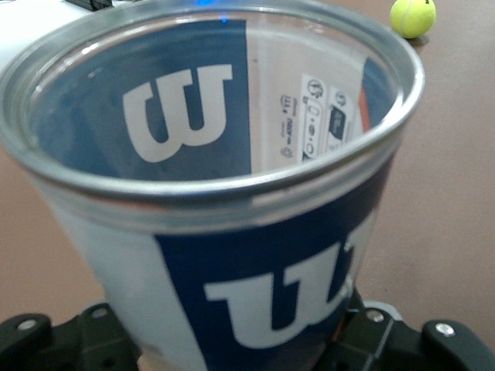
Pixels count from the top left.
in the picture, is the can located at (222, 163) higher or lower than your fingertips Higher
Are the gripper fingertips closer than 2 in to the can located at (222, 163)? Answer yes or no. No
